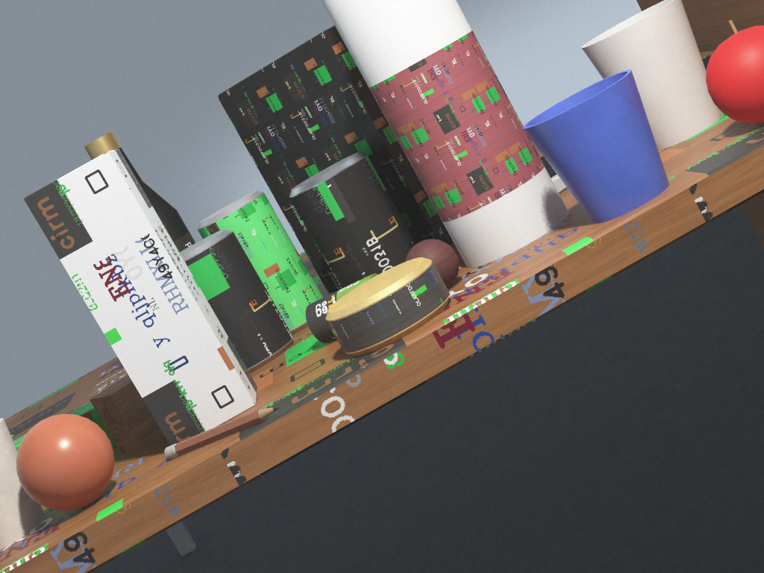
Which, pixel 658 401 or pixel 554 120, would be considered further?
pixel 658 401

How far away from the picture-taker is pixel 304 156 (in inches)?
49.80

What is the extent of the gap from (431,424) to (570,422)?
754 mm

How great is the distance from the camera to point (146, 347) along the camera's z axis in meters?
0.98

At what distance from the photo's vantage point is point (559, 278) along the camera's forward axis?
3.048 ft

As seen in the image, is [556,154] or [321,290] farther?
[321,290]

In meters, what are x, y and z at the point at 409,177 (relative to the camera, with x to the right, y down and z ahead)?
(0.024, -0.093, 1.206)

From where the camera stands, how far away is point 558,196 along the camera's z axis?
105.5cm

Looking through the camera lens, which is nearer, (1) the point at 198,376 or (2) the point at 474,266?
(1) the point at 198,376

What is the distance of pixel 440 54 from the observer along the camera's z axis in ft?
3.31

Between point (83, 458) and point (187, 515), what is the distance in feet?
0.28

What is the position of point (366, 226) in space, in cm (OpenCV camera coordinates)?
(-1.3, -4.9, 115.2)

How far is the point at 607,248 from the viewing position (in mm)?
930

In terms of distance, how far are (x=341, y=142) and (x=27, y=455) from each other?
42.1cm

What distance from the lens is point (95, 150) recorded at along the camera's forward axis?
129.5cm

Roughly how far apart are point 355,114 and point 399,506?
2.58 meters

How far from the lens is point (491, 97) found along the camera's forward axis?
1.03m
